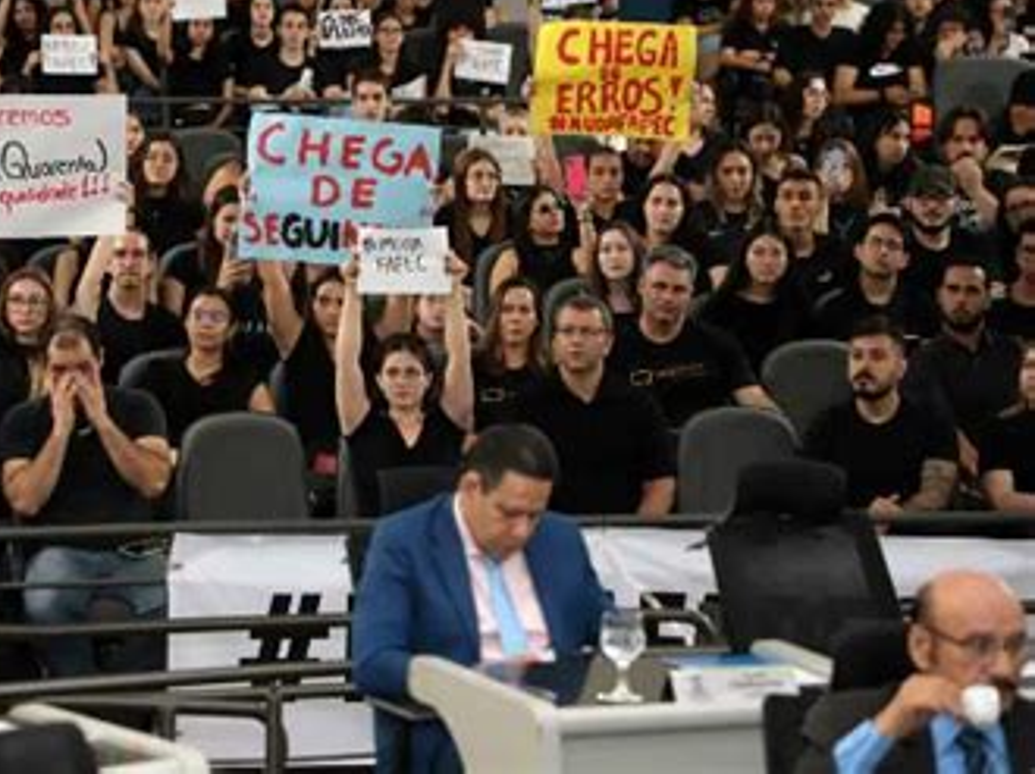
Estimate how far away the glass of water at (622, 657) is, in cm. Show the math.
Endpoints: (624, 606), (619, 704)
Physical size ≈ 26.9 cm
Size in pixels = √((624 - 619)² + (704 - 606)²) = 98 px
Focal length ≈ 3560 px
Distance from the camera = focal length × physical size / size in pixels = 3560 × 26.9 / 98 = 977.2 cm
